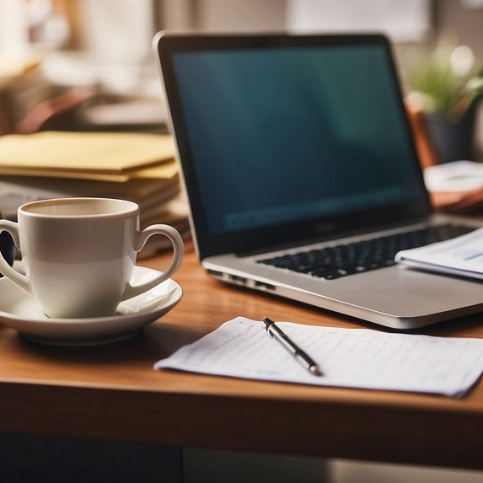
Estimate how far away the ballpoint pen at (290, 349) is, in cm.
61.0
